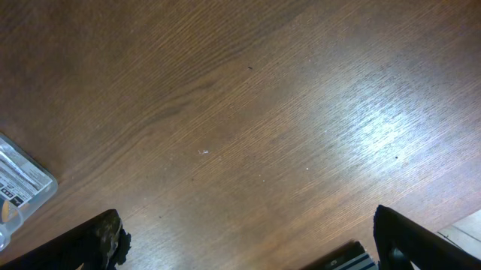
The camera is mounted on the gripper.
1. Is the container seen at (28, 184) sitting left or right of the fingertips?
Left.
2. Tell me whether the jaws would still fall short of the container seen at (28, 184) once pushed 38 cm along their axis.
nope
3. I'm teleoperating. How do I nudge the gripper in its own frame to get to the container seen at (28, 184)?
Left by 24.3 cm, then down by 9.8 cm, then forward by 15.6 cm.
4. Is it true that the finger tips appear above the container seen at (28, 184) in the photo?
Nope.
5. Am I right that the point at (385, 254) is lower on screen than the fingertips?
Yep.
